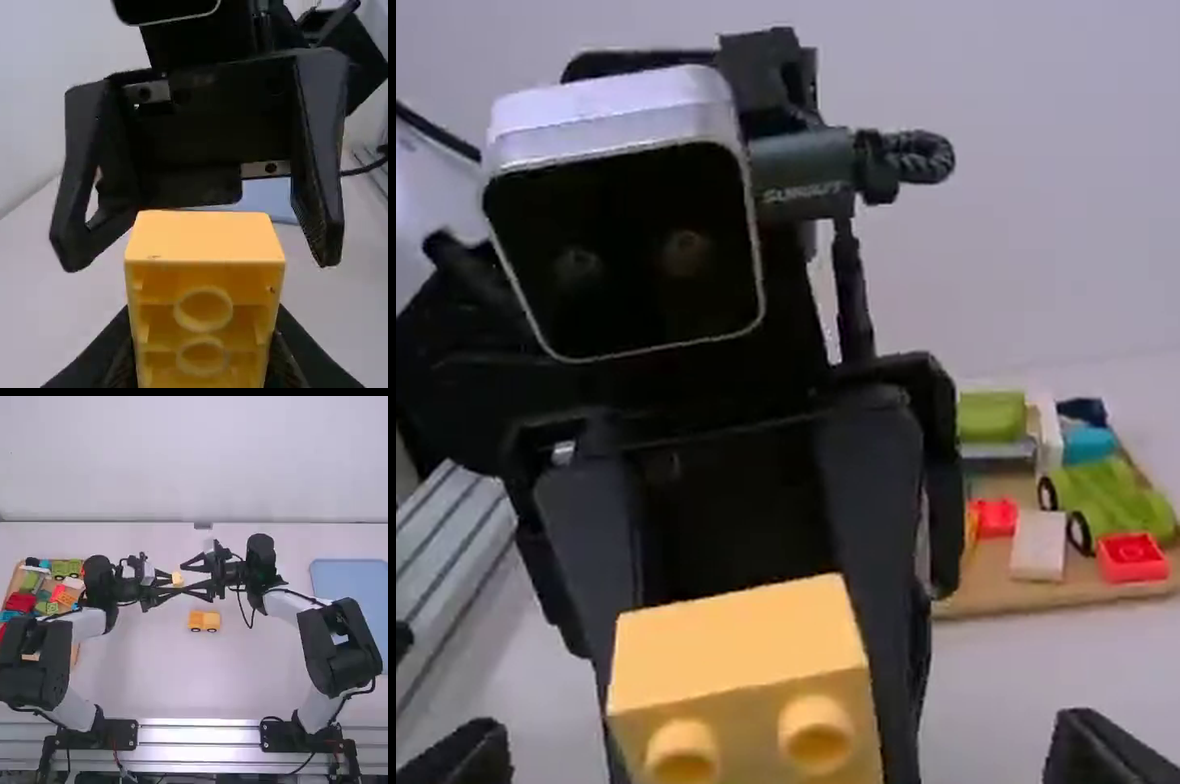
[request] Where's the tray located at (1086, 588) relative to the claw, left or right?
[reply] Right
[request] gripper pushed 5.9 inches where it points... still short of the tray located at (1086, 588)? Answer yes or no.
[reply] Yes
